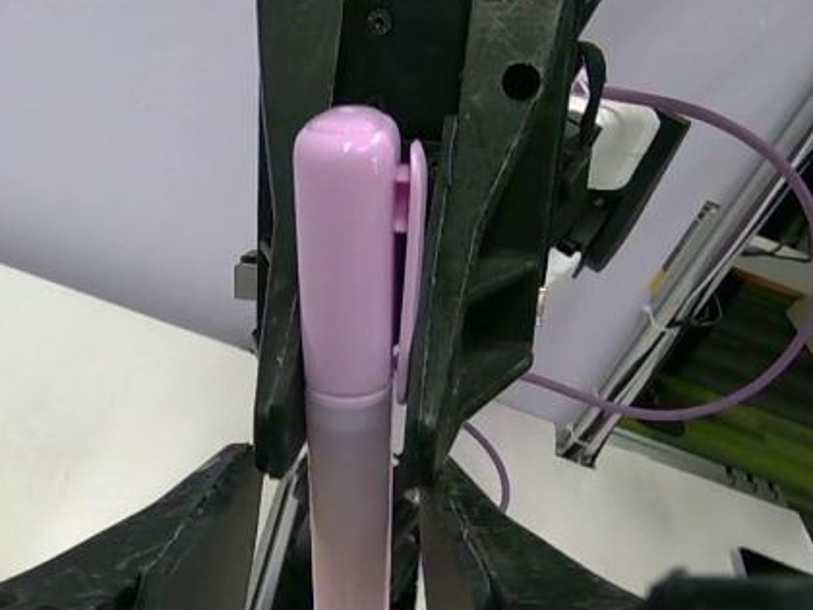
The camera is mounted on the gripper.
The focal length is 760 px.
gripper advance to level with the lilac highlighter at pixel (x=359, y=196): 0.3 in.
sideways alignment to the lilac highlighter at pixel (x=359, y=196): Right 0.2 in.
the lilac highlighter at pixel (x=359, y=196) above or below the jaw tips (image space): Above.
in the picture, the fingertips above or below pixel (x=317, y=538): Above.
